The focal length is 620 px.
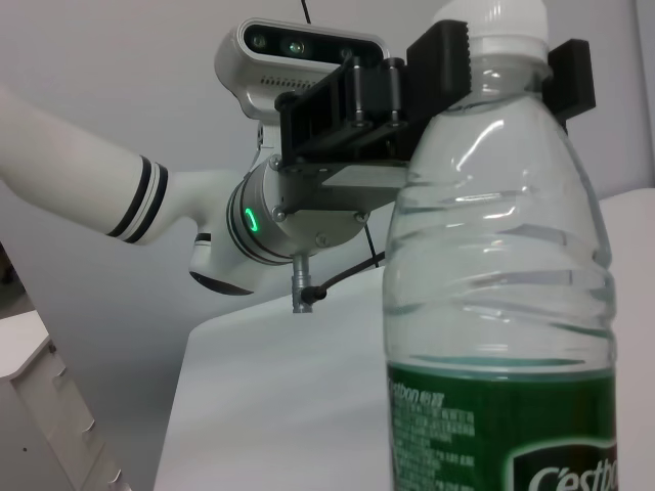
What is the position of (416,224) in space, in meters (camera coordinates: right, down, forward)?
(0.020, -0.006, 0.153)

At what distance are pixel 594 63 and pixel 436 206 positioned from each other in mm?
660

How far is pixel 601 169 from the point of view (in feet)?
2.506

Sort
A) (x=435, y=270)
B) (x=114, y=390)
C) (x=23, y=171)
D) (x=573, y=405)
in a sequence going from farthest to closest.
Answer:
(x=114, y=390) > (x=23, y=171) > (x=435, y=270) > (x=573, y=405)

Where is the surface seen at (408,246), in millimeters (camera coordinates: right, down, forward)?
(18, 0, 153)

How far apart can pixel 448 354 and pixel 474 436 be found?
0.017 m

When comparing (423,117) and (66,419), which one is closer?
(423,117)

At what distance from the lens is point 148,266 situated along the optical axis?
0.736 m

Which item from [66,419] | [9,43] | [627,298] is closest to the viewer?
[627,298]

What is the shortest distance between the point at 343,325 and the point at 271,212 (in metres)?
0.385

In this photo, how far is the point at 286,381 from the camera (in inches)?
22.72

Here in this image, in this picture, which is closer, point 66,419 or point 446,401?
point 446,401

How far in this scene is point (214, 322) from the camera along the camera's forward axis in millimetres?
739

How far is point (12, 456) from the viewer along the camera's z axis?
1.369m

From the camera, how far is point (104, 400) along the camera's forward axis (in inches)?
31.20

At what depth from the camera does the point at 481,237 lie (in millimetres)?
140

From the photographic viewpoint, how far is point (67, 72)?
658 mm

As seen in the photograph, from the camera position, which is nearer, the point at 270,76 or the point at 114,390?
the point at 270,76

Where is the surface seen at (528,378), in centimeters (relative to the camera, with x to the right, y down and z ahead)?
(3.7, 2.5, 11.9)

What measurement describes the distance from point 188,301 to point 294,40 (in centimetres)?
50.7

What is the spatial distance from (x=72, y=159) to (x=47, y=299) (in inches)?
16.40

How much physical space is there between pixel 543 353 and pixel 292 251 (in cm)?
18.4

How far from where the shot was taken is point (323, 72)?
31.3 cm
